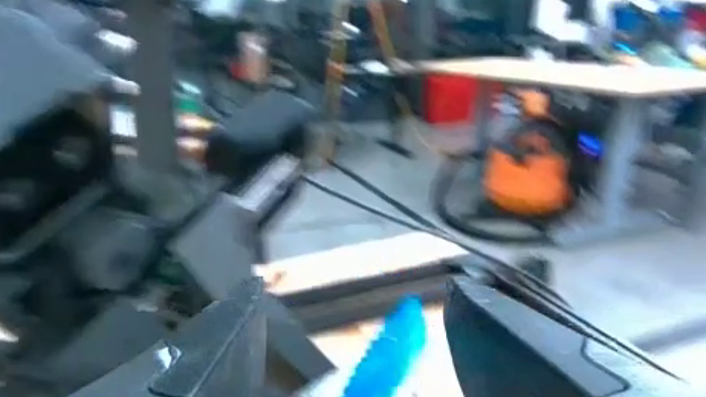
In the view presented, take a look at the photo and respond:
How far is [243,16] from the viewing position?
142.97 inches

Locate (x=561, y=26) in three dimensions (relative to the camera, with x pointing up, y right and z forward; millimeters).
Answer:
(1243, 1504, 3737)

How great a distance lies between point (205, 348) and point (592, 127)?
322.9 centimetres

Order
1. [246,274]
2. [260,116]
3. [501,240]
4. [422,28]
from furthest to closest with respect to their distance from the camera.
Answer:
[422,28], [501,240], [260,116], [246,274]

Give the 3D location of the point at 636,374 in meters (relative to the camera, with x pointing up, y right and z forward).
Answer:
(-0.023, 0.037, 0.067)

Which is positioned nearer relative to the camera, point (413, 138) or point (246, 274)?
point (246, 274)

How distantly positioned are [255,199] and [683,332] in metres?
2.248

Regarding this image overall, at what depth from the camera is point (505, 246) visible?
2664 millimetres

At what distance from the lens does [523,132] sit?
3.024 meters

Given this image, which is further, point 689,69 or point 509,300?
point 689,69

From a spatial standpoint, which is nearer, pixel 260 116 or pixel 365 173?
pixel 260 116

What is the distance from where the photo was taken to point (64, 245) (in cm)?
13.7

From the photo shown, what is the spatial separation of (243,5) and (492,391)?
12.826 feet

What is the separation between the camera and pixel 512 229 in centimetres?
283.9

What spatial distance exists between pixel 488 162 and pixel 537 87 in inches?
21.08

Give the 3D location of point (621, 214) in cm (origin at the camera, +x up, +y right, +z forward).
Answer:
(-9.0, 146.2, 280.1)

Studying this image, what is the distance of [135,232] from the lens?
0.149 m

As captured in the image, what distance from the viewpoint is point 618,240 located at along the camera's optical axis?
276.8 centimetres

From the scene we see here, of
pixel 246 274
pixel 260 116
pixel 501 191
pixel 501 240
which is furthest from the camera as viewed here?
pixel 501 191

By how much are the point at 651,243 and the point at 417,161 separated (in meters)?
1.929

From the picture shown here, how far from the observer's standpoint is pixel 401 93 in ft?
15.063

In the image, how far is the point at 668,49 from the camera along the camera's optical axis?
2.998 m

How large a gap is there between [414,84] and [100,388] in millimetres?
4732
